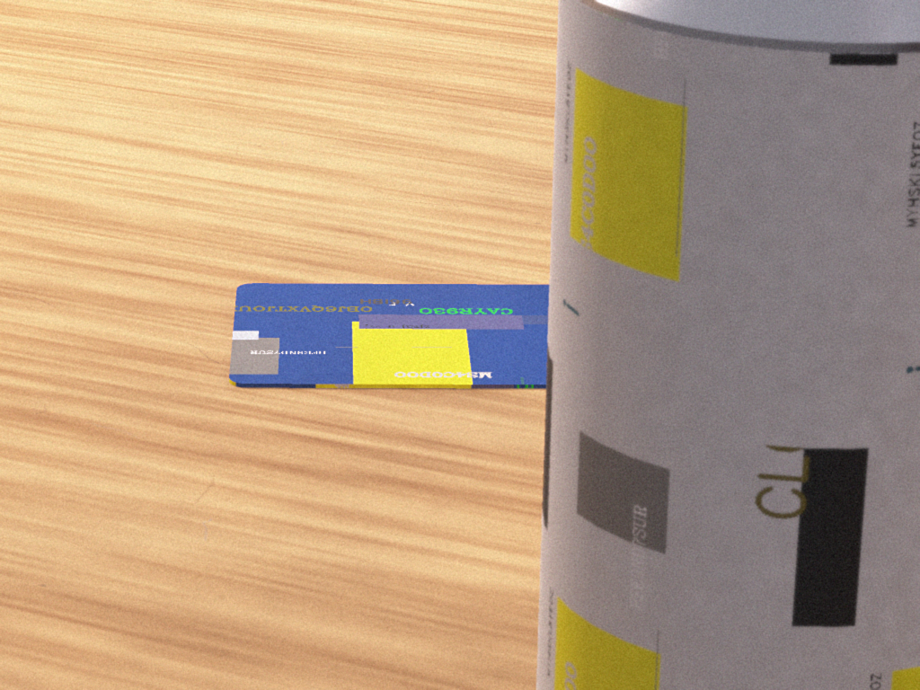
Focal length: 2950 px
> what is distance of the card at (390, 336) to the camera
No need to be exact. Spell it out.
fifty-six centimetres
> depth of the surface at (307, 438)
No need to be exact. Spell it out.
fifty-two centimetres
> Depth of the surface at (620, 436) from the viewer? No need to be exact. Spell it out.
thirty centimetres
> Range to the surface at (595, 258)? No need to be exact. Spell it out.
thirty centimetres
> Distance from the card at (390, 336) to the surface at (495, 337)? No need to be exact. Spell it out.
two centimetres
